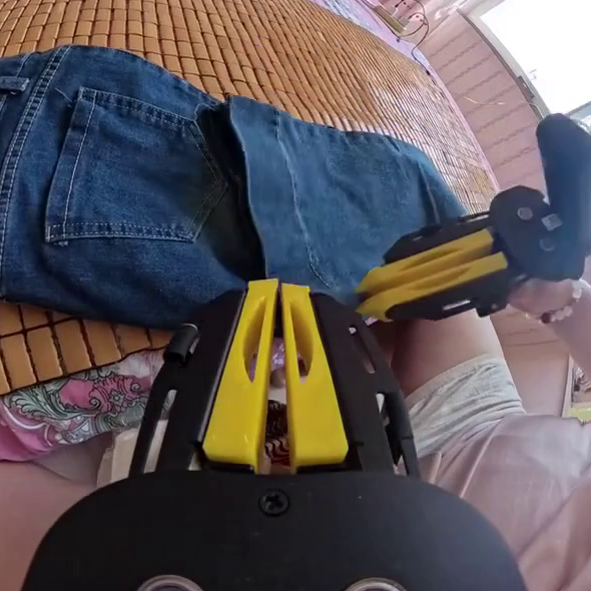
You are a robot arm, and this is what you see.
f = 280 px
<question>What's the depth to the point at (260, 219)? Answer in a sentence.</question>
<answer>The camera is separated from the point at (260, 219) by 25.1 cm.</answer>
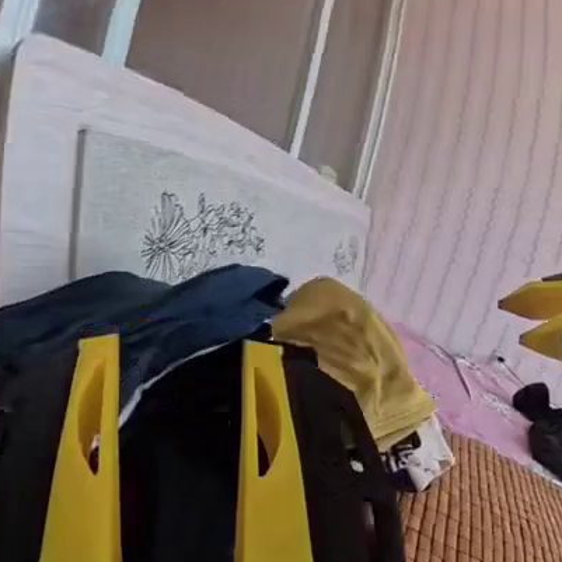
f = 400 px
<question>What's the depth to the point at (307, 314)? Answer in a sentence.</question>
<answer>The camera is separated from the point at (307, 314) by 71.6 cm.</answer>
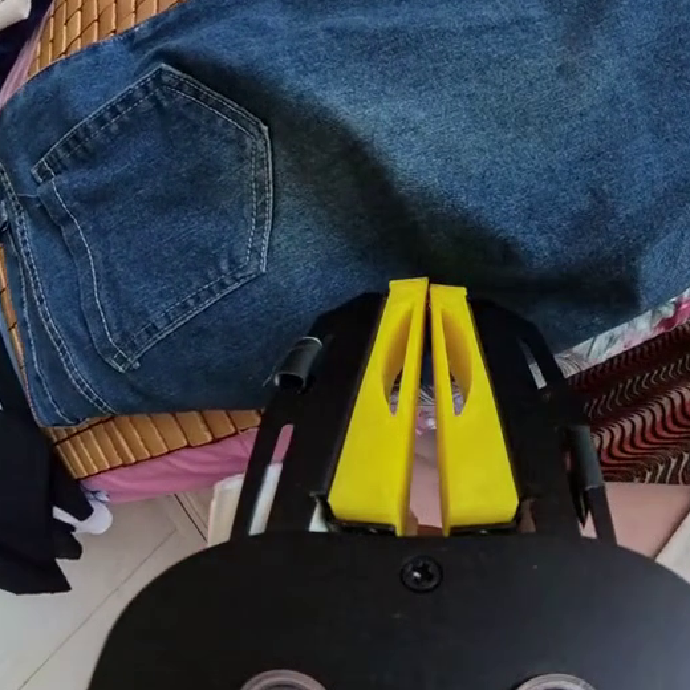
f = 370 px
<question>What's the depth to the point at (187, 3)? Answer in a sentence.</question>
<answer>The camera is separated from the point at (187, 3) by 16.0 cm.</answer>
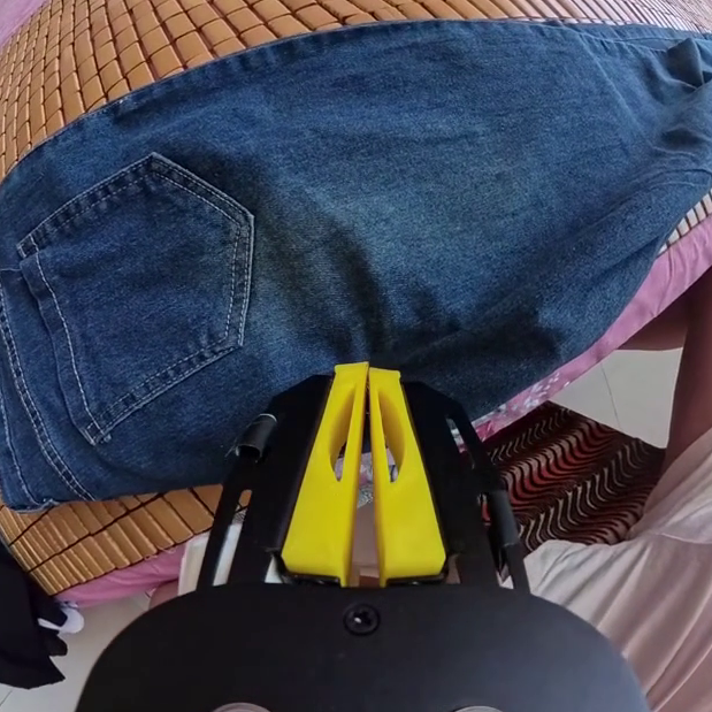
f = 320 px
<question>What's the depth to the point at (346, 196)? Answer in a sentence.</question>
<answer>The camera is separated from the point at (346, 196) by 16.5 cm.</answer>
